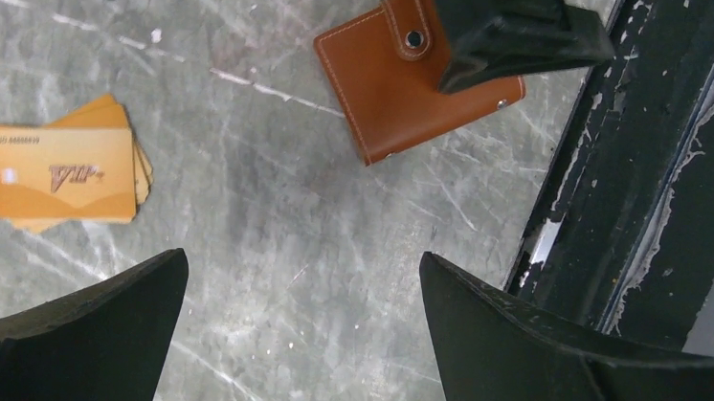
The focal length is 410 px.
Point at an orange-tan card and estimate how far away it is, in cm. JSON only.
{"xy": [61, 168], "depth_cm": 24.8}
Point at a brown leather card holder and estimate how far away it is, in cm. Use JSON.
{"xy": [383, 52], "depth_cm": 23.4}
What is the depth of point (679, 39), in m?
0.25
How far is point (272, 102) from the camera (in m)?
0.25
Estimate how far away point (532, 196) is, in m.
0.26
